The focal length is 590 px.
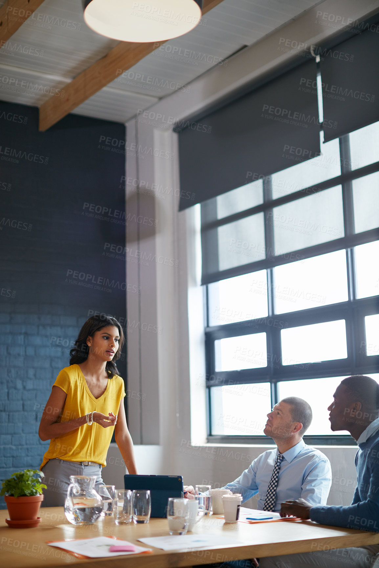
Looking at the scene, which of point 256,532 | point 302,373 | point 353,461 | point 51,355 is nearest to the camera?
point 256,532

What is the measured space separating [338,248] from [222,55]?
1898 mm

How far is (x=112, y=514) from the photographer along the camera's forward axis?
2.30 metres

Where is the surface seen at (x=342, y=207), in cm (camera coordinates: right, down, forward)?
(99, -50, 379)

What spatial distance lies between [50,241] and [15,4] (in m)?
1.91

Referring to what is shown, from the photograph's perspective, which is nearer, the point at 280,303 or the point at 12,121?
the point at 280,303

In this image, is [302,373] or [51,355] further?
[51,355]

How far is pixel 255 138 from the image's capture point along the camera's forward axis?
14.5 feet

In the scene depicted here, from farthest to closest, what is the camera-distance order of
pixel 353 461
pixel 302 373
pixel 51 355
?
pixel 51 355, pixel 302 373, pixel 353 461

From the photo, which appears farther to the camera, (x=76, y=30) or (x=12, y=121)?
(x=12, y=121)

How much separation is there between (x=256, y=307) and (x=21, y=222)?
2.10 meters

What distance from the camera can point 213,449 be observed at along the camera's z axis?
4.43 m

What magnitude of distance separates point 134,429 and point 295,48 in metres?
3.34

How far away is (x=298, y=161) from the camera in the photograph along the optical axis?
4.04 meters

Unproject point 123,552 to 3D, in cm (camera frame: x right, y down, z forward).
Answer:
(-19, 76, 167)

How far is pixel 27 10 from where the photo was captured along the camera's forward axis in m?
3.71

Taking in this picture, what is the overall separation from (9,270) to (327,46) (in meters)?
2.95

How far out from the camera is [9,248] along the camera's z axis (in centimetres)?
482

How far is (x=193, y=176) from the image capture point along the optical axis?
498 cm

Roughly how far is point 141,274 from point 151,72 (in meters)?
1.73

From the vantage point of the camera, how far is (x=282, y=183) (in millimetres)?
4289

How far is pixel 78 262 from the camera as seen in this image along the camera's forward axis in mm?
5168

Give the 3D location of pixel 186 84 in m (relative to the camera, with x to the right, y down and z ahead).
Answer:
(-0.03, -1.70, 4.98)
